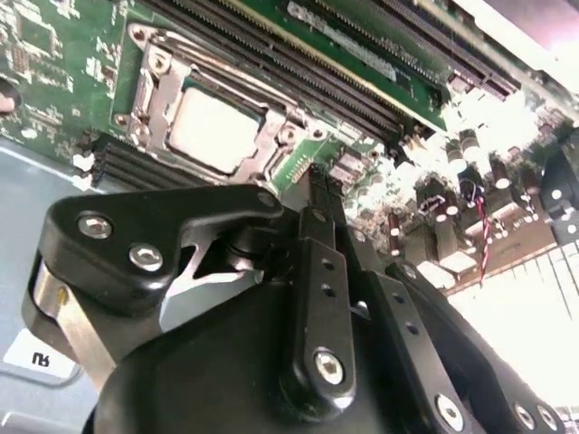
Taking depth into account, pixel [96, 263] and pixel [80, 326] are 1.3 cm apart.
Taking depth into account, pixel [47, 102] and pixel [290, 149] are 13.9 cm apart.
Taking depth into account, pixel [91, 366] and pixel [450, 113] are 14.9 cm apart.
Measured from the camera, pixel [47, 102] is 19.8 cm away.
